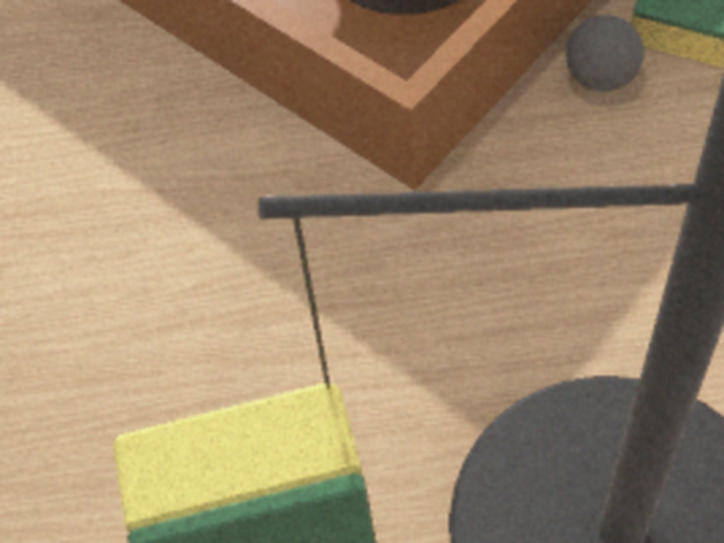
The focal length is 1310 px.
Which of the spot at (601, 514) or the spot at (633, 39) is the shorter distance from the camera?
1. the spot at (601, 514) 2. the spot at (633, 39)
1.

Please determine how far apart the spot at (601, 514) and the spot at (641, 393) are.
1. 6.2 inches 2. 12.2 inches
1.

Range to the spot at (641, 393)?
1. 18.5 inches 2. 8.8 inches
1.

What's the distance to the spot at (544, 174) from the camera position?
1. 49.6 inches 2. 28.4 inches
2.

